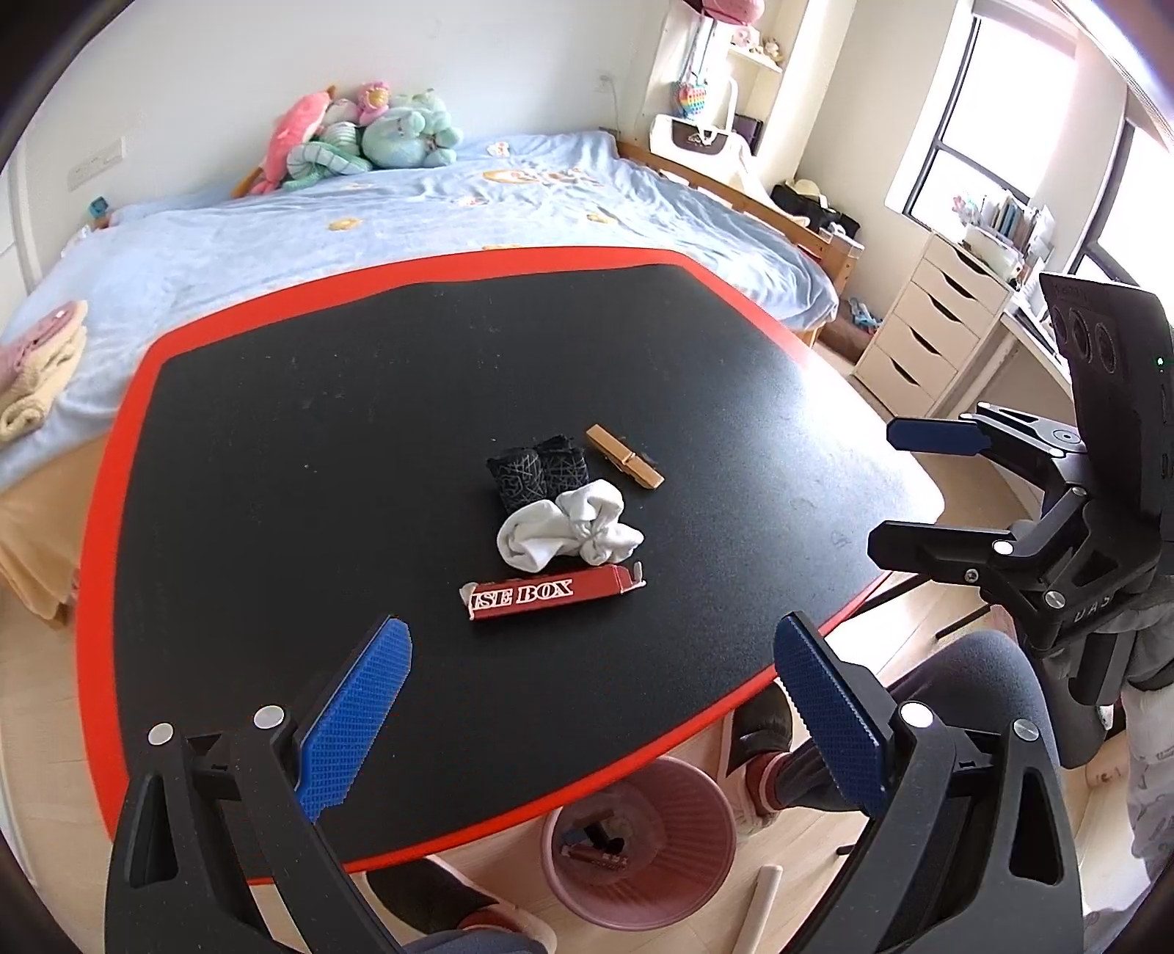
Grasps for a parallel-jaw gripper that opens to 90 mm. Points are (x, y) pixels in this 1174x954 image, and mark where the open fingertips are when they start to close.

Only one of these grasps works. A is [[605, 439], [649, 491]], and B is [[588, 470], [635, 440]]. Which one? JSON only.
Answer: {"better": "B", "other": "finger_hits_object"}

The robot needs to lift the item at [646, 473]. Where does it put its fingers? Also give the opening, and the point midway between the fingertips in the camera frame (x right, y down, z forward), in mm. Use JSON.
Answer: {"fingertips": [[607, 474], [635, 448]], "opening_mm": 34, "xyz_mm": [20, -24, 301]}

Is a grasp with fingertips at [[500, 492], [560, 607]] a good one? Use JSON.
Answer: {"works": false, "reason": "blocked"}

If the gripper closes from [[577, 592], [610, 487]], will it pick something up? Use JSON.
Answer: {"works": true}

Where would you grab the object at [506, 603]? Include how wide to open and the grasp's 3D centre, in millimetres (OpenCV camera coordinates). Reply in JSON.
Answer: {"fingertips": [[561, 478], [597, 605]], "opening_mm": 80, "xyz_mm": [-8, 21, 239]}

